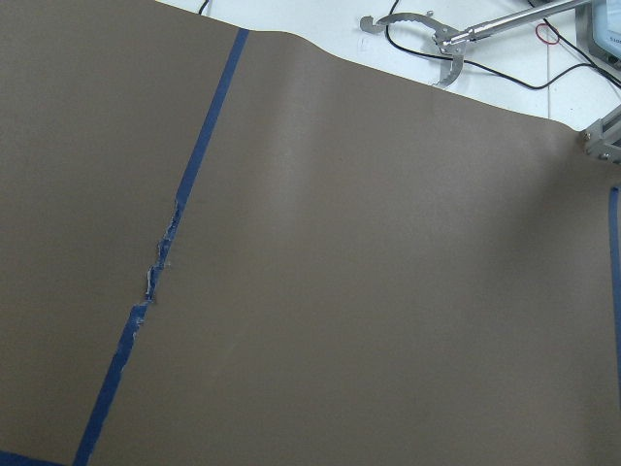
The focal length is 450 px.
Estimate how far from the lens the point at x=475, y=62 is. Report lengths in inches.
The depth is 25.2 in.
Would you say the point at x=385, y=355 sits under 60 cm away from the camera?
yep
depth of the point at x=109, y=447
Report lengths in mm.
Maybe 292 mm.
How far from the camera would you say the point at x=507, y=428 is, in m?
Around 0.346 m.
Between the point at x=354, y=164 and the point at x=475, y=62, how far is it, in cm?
Somewhere around 35.1 cm.
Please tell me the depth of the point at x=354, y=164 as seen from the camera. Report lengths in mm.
Looks like 411 mm.
